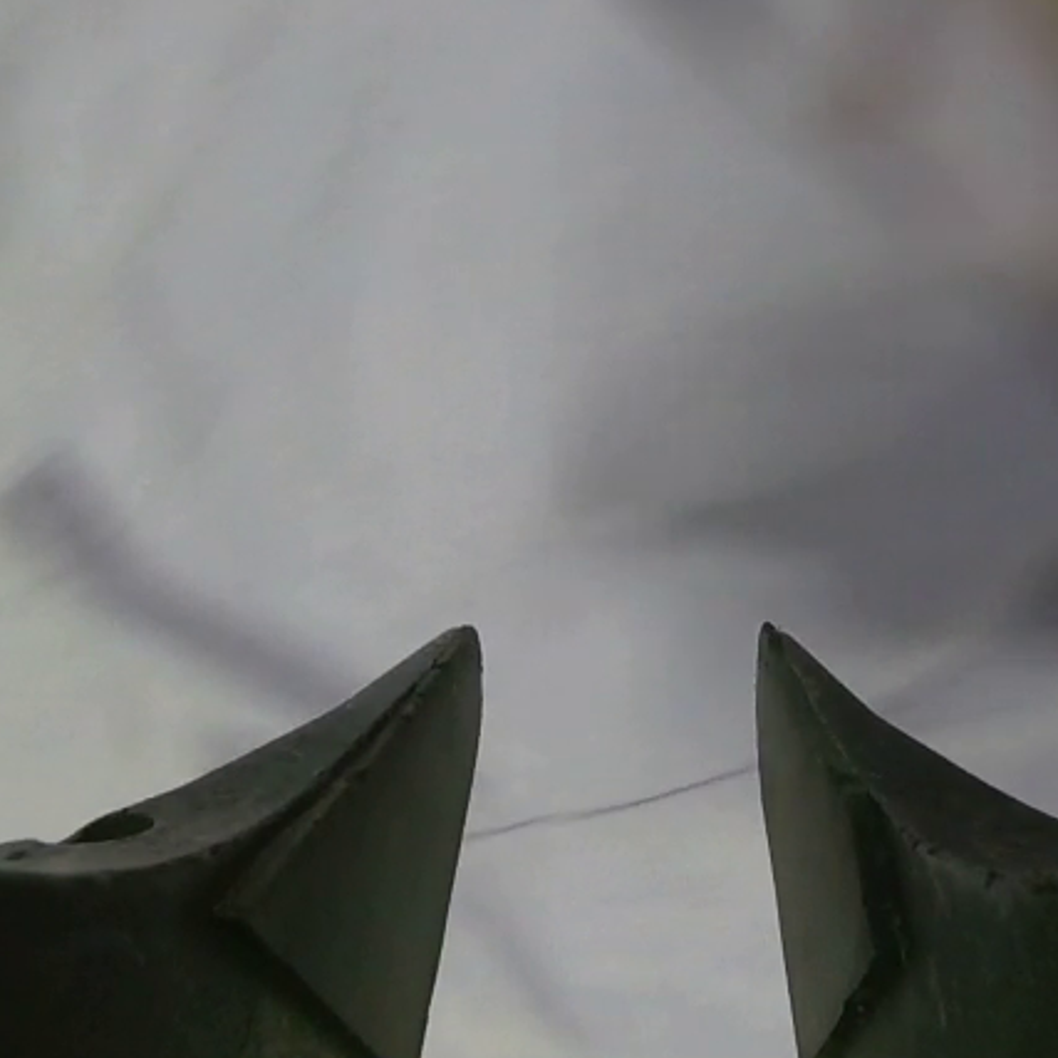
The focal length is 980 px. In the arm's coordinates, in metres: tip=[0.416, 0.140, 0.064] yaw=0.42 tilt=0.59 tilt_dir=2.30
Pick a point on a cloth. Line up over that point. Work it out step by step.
Cloth: pixel (323, 303)
Going straight down, the gripper lands at: (674, 552)
Error right in the image ≈ -0.070 m
Error up in the image ≈ 0.048 m
Image right, in the arm's axes = (cos(yaw), sin(yaw)) = (cos(0.42), sin(0.42)) = (0.913, 0.408)
Image up, in the arm's axes = (-sin(yaw), cos(yaw)) = (-0.408, 0.913)
Move = error right × image right + error up × image up = -0.070 × (0.913, 0.408) + 0.048 × (-0.408, 0.913) = (-0.083, 0.015) m
Goal = tip + move = (0.416, 0.140) + (-0.083, 0.015) = (0.333, 0.155) m
Length of the move = √((-0.083)² + 0.015²) = 0.084 m
Lined up to begin with (within 0.02 m)? 0.084 ≥ 0.02, so no
